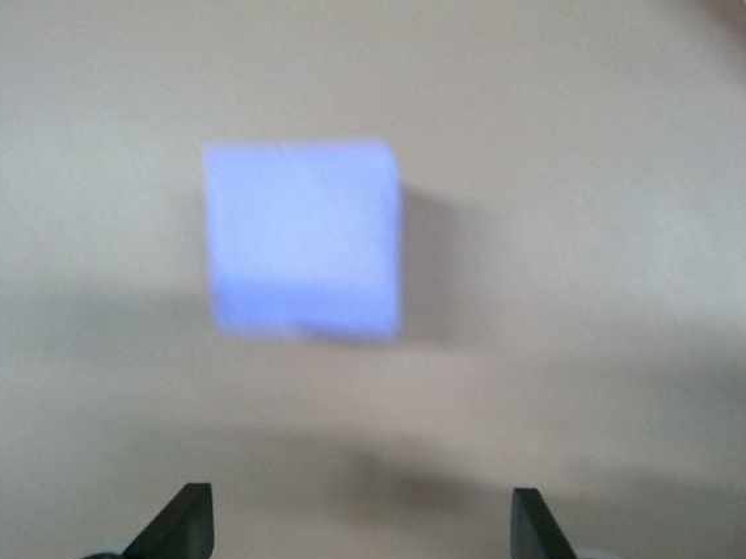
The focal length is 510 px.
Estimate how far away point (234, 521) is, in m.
0.235
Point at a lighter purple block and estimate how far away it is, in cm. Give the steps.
Pixel: (304, 238)
Edges: (206, 240), (399, 240)
Span in pixels = 399 - 206 = 193 px
Actual span: about 6.3 cm
Depth = focal length * actual span / span in pixels = 510 * 6.3 / 193 = 16.6 cm
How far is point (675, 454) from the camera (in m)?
0.220
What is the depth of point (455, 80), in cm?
21.6
